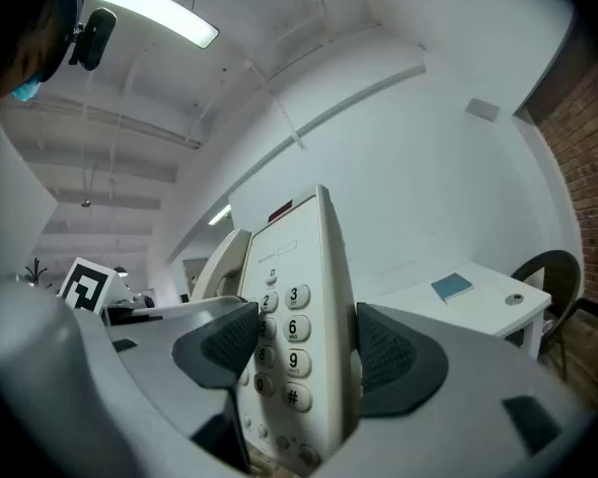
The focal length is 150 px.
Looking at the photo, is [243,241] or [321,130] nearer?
[243,241]

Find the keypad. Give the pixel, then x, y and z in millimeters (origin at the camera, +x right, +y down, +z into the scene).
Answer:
(287,344), at (-7, 63, 82)

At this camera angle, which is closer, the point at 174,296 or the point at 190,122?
the point at 190,122

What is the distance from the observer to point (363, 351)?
2.83 inches

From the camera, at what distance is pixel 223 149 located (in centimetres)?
168.1

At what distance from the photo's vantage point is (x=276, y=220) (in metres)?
0.132

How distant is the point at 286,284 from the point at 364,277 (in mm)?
973

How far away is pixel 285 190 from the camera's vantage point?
1.254 metres

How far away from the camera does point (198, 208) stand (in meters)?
1.989

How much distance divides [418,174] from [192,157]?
3270mm

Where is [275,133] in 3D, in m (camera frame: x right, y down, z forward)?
(-0.231, -0.985, 1.236)

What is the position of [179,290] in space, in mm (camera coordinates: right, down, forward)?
(-3280, 1445, 3559)

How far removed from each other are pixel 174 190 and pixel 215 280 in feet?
12.213

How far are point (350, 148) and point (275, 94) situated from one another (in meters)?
1.145

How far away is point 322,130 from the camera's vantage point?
1.061 m

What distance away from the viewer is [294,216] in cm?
12.1

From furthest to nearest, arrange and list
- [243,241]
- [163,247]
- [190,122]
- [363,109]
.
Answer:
[163,247]
[190,122]
[363,109]
[243,241]

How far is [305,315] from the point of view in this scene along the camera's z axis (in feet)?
0.273
